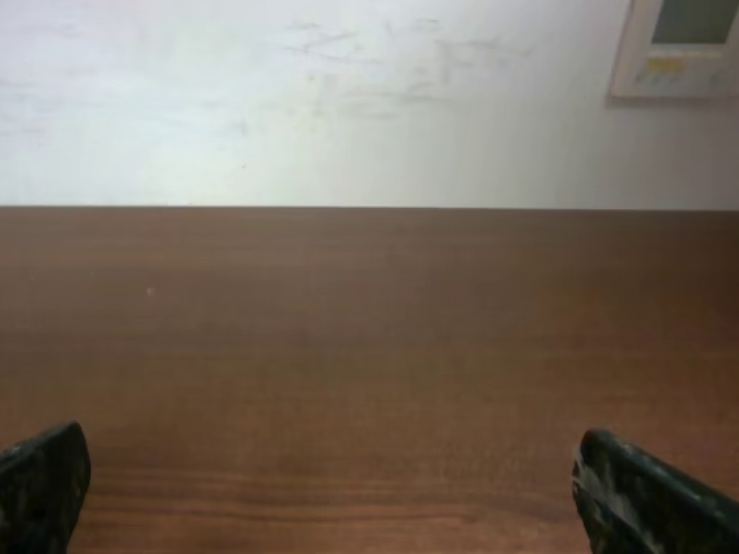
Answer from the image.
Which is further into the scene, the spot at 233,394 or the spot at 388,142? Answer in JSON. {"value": "spot at 388,142"}
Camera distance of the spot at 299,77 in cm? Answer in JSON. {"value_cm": 54.2}
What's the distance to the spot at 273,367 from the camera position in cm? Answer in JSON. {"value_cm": 36.4}
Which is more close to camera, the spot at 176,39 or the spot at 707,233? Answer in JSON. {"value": "spot at 176,39"}
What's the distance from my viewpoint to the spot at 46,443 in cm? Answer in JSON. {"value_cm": 7.8}
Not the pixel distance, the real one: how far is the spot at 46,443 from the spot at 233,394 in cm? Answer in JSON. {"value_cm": 26.7}
